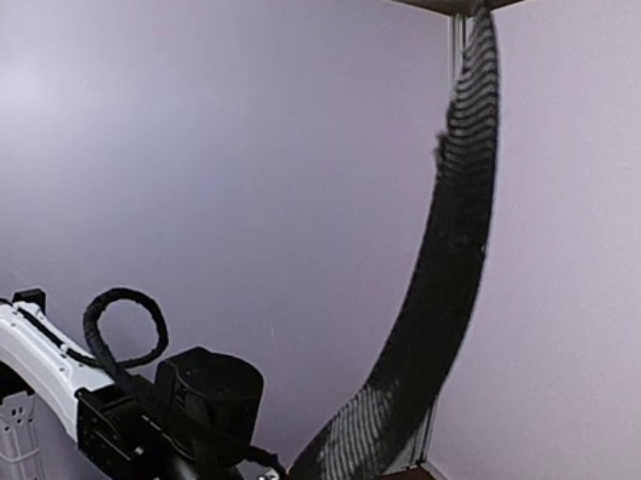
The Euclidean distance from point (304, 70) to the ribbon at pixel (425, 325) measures 76.3 centimeters.
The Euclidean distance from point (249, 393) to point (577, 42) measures 71.4 centimeters.
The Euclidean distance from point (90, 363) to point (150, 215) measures 38.2 centimeters.
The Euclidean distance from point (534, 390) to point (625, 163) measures 39.3 centimeters.
